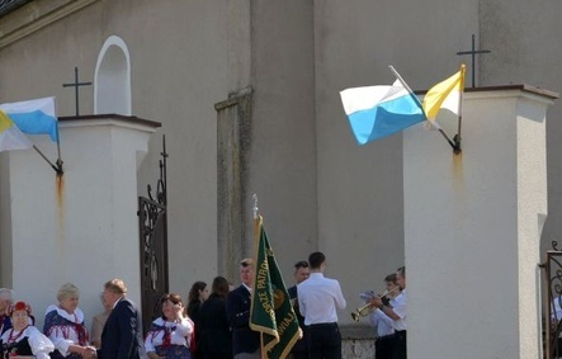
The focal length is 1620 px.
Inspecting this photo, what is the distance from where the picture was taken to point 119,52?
1113 inches

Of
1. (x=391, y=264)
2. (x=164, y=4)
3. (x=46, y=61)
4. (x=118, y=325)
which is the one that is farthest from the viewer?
(x=46, y=61)

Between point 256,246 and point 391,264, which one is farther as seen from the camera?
point 391,264

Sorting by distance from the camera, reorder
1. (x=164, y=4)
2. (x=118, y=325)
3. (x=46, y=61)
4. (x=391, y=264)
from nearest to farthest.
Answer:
1. (x=118, y=325)
2. (x=391, y=264)
3. (x=164, y=4)
4. (x=46, y=61)

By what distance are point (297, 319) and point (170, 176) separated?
9.62 meters

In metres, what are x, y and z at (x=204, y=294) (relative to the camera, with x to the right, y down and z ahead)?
(-0.85, 1.29, 17.98)

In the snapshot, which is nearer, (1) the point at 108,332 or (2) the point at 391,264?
(1) the point at 108,332

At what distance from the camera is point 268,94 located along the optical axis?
2207 centimetres

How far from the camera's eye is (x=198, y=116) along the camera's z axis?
25324mm

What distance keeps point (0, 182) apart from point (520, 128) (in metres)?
19.5

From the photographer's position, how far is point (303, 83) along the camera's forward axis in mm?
22355

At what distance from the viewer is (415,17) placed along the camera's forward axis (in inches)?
823

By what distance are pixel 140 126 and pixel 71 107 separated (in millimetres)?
14248

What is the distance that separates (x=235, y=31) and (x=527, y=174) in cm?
758

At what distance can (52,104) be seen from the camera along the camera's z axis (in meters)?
16.0

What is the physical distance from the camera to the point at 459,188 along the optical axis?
1556cm

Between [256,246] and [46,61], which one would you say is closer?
[256,246]

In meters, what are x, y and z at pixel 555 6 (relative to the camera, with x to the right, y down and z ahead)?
(3.44, -2.16, 20.50)

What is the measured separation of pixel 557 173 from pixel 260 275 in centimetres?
586

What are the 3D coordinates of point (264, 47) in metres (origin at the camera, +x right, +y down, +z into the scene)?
(-0.23, -1.79, 22.05)

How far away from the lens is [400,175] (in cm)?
2122

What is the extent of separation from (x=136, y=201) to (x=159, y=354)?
1.73 meters

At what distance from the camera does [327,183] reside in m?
22.2
